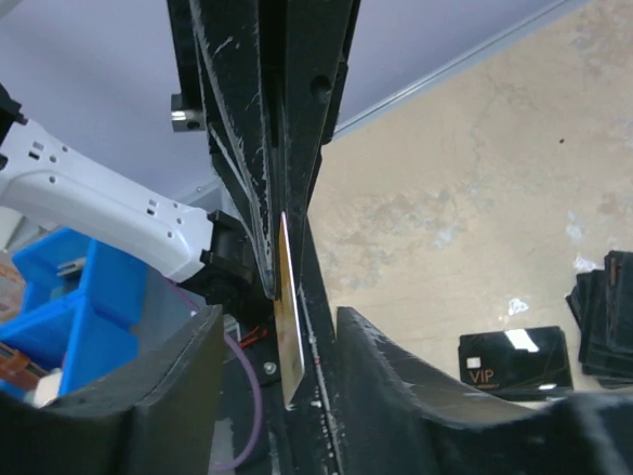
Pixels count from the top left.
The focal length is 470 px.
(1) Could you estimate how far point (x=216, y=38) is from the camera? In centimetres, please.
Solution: Around 15.4 centimetres.
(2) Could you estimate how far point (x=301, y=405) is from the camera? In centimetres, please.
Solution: Around 49.1 centimetres.
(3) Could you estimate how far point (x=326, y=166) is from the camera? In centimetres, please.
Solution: Around 67.1 centimetres.
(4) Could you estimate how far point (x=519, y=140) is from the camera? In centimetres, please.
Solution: Around 54.1 centimetres.
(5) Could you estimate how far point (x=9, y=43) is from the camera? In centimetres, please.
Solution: Around 53.8 centimetres.
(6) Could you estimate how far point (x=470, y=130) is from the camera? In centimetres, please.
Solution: Around 58.1 centimetres.
